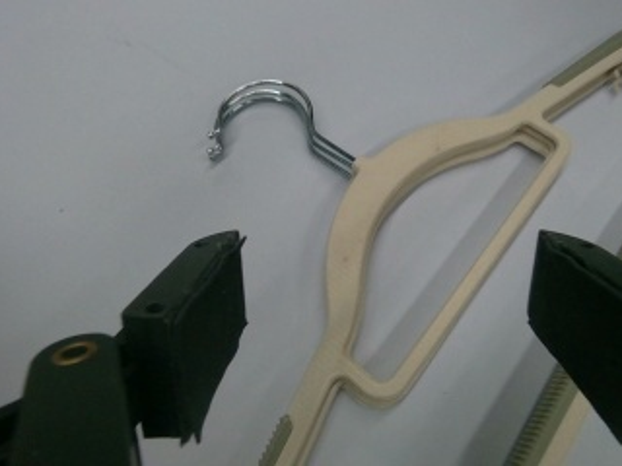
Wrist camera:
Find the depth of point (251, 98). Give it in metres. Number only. 0.232
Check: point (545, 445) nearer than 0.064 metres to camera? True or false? False
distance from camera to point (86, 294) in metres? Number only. 0.191
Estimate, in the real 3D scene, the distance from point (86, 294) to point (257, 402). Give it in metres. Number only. 0.089
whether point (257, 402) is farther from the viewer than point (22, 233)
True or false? False
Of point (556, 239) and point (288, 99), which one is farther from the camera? point (288, 99)
